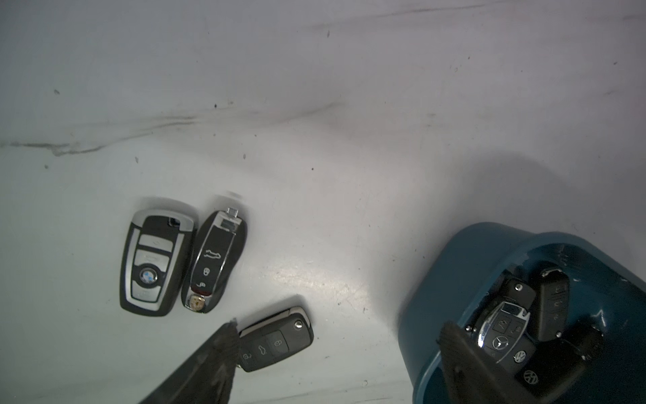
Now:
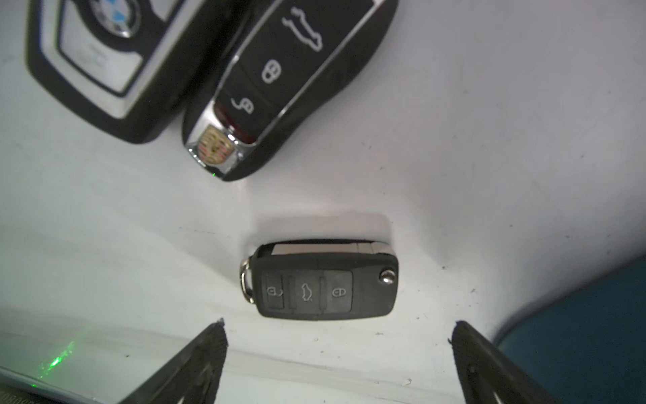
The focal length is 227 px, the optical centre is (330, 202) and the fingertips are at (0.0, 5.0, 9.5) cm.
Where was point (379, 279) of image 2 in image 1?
[295, 327]
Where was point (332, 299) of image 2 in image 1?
[276, 348]
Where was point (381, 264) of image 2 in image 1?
[293, 319]
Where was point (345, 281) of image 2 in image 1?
[278, 336]
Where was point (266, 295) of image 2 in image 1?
[244, 360]
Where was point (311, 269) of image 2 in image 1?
[259, 336]
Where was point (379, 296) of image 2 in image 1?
[299, 336]
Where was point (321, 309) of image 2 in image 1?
[273, 355]
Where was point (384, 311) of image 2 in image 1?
[307, 343]
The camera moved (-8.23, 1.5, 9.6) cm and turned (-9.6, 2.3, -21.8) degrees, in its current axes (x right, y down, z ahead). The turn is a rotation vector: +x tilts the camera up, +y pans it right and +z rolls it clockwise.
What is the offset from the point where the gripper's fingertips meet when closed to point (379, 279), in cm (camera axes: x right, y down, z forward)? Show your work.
In image 1: (295, 327)
Lens distortion: small
With the camera's turn undone = (295, 327) rotated by (9.6, -2.3, 21.8) degrees = (254, 261)
Disparity in x = 254 - 379 = -125 px
Pixels from centre = 254 - 330 = -76 px
Depth = (focal length * move right - pixels from centre * move ahead) / disparity = (227 * (-8.23) - (-76) * 9.6) / (-125) = (-1868.21 - (-729.6)) / (-125) = -1138.61 / (-125) = 9.1 cm
Right of the camera ≈ 2.0 cm
Down from the camera ≈ 2.9 cm
Offset = (right, down, depth) - fingertips = (2.0, 2.9, 9.1) - (0.0, 5.0, 9.5) = (2.0, -2.1, -0.4) cm
Would closing now pinch that exact spot? no
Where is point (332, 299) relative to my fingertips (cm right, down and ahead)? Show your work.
In image 1: (276, 348)
Lens distortion: small
With the camera's turn undone = (276, 348) rotated by (9.6, -2.3, 21.8) degrees = (231, 272)
Disparity in x = 231 - 332 = -101 px
Pixels from centre = 231 - 330 = -99 px
Depth = (focal length * move right - pixels from centre * move ahead) / disparity = (227 * (-8.23) - (-99) * 9.6) / (-101) = (-1868.21 - (-950.4)) / (-101) = -917.81 / (-101) = 9.1 cm
Right of the camera ≈ 0.1 cm
Down from the camera ≈ 3.7 cm
Offset = (right, down, depth) - fingertips = (0.1, 3.7, 9.1) - (0.0, 5.0, 9.5) = (0.1, -1.3, -0.4) cm
Would closing now pinch that exact spot? maybe
